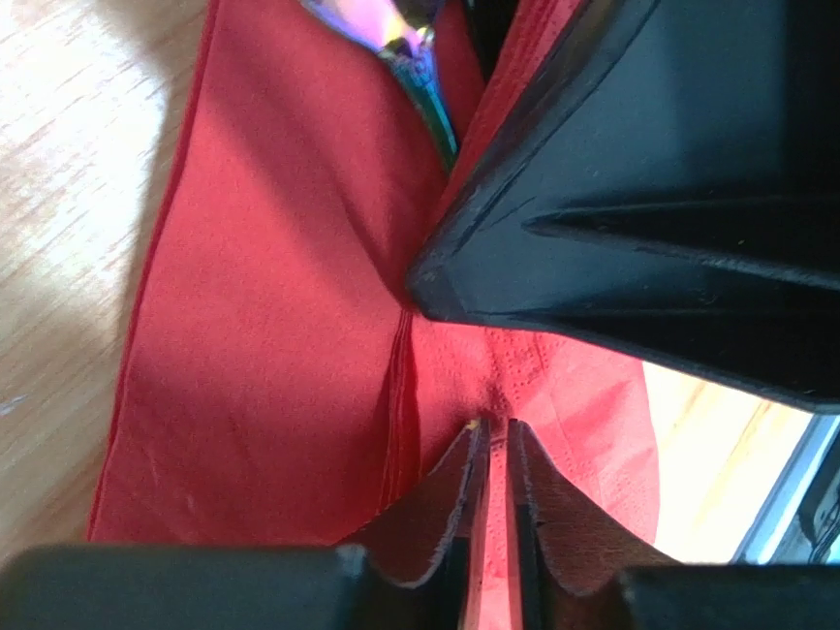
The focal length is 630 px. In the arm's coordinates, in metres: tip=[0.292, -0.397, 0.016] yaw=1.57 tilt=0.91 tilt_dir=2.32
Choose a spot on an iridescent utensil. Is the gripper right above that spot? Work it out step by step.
Iridescent utensil: at (401, 56)
Spot straight below the gripper: (488, 431)
Offset right in the picture ≈ -0.026 m
Offset up in the picture ≈ 0.079 m
Picture right, in the arm's axes = (cos(yaw), sin(yaw)) = (cos(1.57), sin(1.57)) = (0.001, 1.000)
Picture up, in the arm's axes = (-sin(yaw), cos(yaw)) = (-1.000, 0.001)
Move = offset right * picture right + offset up * picture up = -0.026 * (0.001, 1.000) + 0.079 * (-1.000, 0.001) = (-0.079, -0.026) m
New position = tip + move = (0.292, -0.397) + (-0.079, -0.026) = (0.213, -0.423) m
Length of the move = sqrt((-0.079)^2 + (-0.026)^2) = 0.083 m
Lined up (within 0.02 m)? 0.083 >= 0.02, so no
